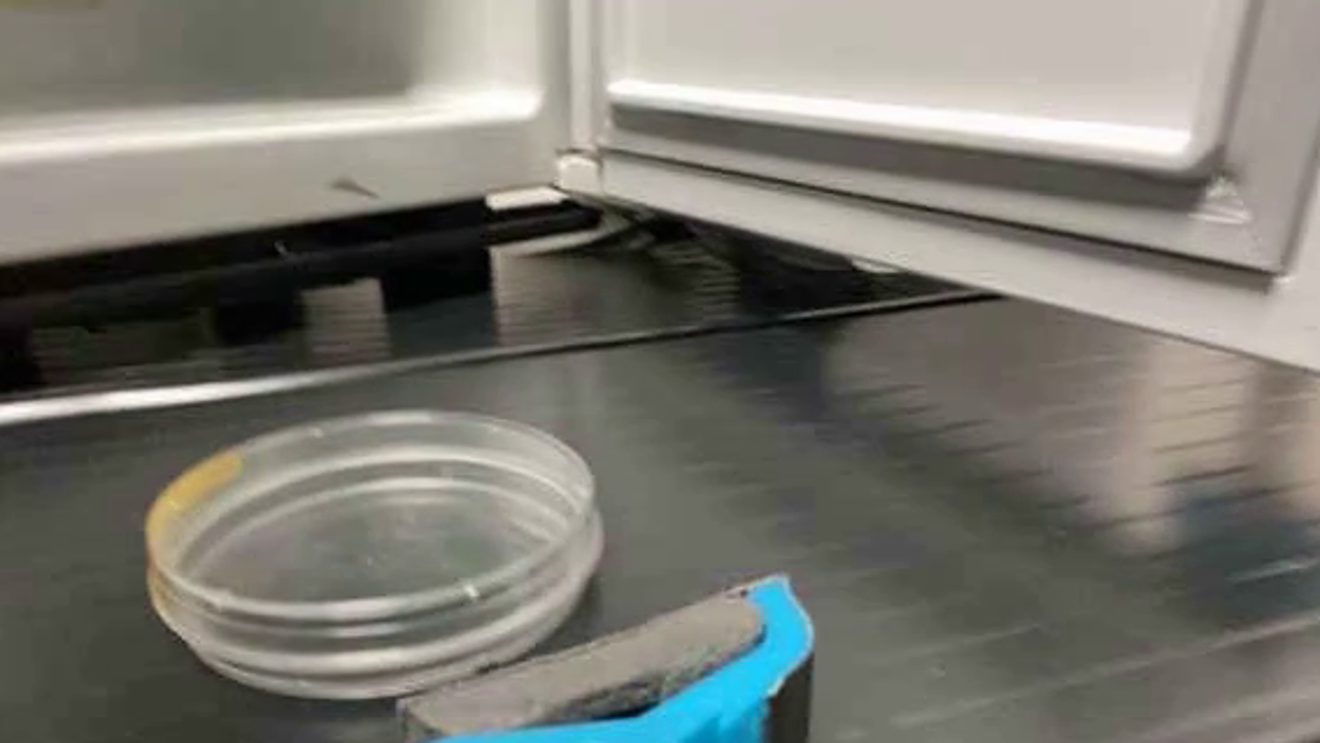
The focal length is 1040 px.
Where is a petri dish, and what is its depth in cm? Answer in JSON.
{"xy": [387, 553], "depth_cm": 24.3}
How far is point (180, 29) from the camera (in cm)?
62.4
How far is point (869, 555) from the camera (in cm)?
24.3
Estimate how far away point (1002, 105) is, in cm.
28.8
